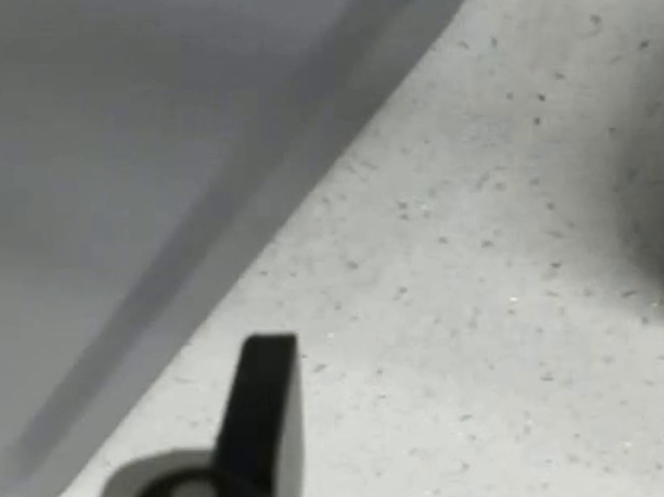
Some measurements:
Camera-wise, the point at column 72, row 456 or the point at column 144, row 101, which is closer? the point at column 144, row 101
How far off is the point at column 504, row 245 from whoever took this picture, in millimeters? 330 millimetres
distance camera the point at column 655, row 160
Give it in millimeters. 311 millimetres
